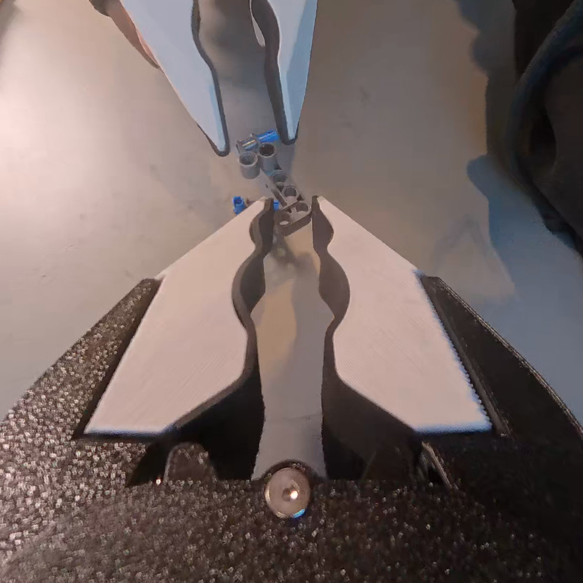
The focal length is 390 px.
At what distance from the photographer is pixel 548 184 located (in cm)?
15.6

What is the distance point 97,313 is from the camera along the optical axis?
0.177 meters

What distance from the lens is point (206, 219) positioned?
0.187 m

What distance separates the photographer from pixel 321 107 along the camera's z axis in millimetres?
201

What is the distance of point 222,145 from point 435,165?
0.369 feet

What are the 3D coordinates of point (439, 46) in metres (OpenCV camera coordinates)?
(0.086, -0.145, 0.211)

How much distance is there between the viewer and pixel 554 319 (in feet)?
0.566

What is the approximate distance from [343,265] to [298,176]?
0.344 feet

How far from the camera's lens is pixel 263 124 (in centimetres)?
20.0

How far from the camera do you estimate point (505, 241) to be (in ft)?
0.596

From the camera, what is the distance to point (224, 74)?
20.8 cm

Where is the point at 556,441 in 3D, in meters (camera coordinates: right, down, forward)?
(0.042, 0.023, 0.065)

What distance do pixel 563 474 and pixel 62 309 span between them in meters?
0.184

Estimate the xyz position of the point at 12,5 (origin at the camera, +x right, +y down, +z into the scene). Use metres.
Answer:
(-0.170, -0.176, 0.222)

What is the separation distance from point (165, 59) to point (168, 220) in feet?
0.254

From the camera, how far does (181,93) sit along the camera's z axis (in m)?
0.131
